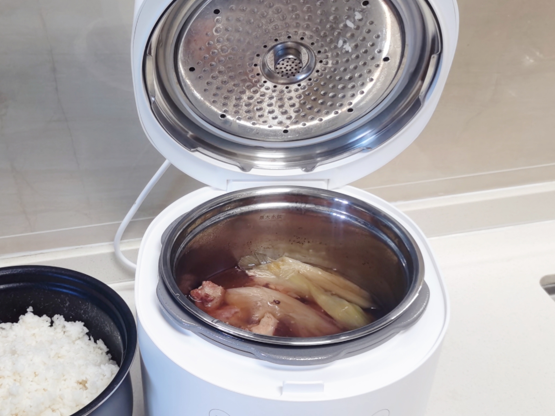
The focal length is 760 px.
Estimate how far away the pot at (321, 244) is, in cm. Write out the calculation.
Edges: (157, 286), (427, 286)
True span ≈ 24.2 cm
Span in the image = 427 − 157 = 270 px
Distance = focal length × true span ÷ span in the image = 760 × 24.2 ÷ 270 = 68.1 cm
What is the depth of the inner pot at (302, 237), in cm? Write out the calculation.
Edges: (158, 275), (424, 275)
True span ≈ 23.9 cm
Span in the image = 424 − 158 = 266 px
Distance = focal length × true span ÷ span in the image = 760 × 23.9 ÷ 266 = 68.3 cm
